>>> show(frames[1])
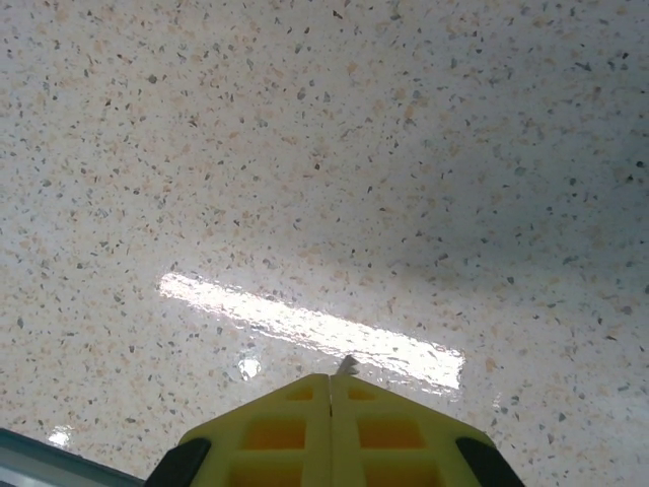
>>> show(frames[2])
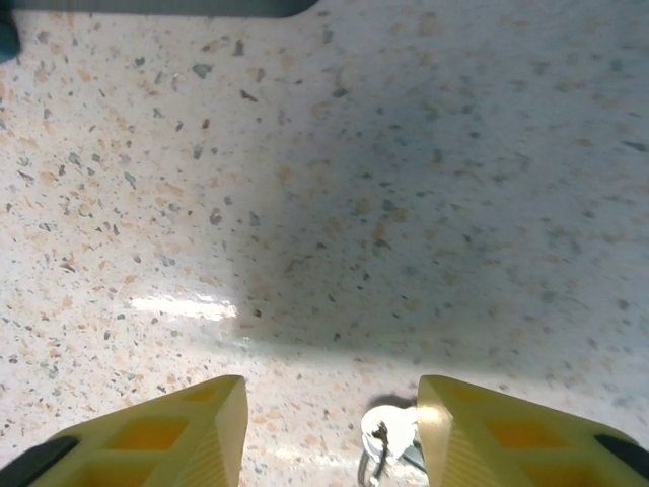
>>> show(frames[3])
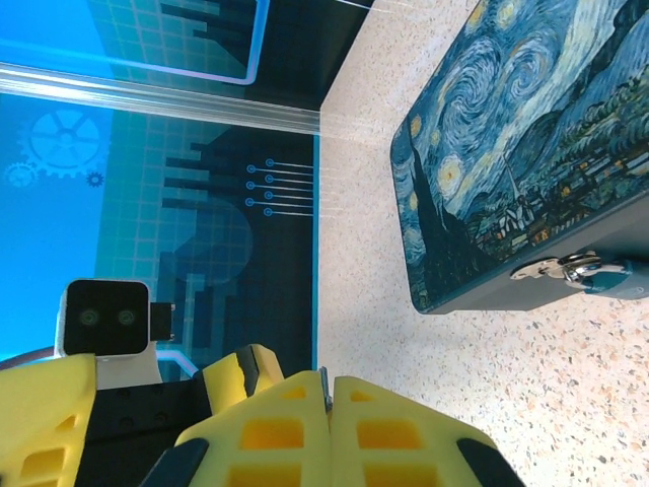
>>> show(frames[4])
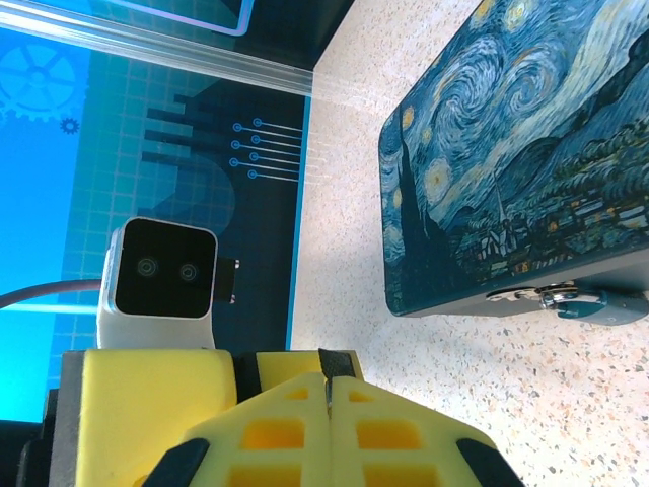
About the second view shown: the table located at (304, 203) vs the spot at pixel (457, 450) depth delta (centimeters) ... 3
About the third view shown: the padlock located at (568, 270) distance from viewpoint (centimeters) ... 17
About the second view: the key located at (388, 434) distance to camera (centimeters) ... 11
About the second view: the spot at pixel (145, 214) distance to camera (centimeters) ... 10
